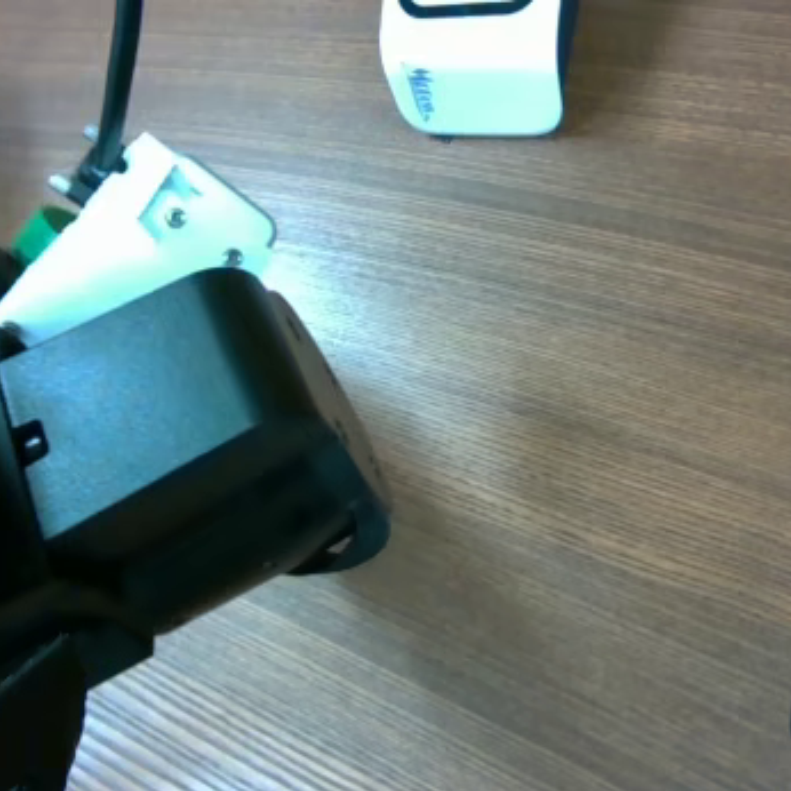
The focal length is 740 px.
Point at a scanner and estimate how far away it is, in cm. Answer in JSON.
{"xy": [476, 65], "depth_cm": 35.5}
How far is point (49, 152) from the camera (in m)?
0.505
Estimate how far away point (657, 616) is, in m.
0.315
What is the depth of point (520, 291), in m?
0.373
